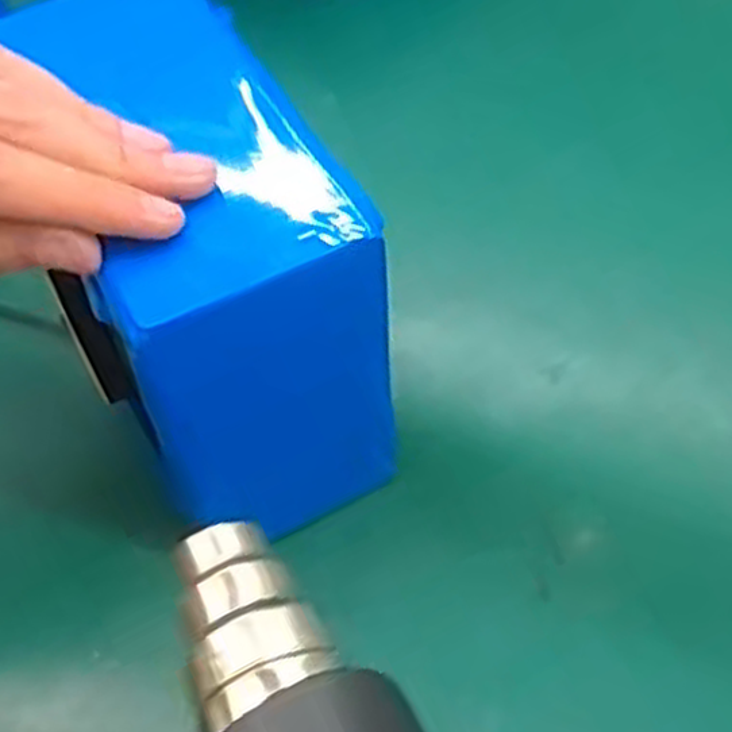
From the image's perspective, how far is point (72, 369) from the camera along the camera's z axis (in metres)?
0.417

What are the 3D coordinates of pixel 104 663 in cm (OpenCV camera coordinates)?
(-9.1, 10.4, 35.6)

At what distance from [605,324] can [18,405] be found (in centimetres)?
37.8

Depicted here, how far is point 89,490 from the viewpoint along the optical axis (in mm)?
380

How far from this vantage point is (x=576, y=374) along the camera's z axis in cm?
64.4

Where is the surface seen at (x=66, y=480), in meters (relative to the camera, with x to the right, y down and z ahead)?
(-0.112, 0.043, 0.385)

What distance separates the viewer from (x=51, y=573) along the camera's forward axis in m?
0.371

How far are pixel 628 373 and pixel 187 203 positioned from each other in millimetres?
417

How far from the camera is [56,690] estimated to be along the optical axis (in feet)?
1.159

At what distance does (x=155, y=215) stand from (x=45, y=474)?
0.542ft

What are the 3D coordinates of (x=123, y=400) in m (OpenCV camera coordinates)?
(-0.092, 0.013, 0.387)

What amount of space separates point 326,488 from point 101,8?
7.11 inches

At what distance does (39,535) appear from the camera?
1.238 feet

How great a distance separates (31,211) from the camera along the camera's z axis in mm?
252

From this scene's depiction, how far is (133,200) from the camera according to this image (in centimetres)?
25.8

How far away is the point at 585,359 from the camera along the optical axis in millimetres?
645

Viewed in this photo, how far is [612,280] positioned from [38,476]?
0.400 meters
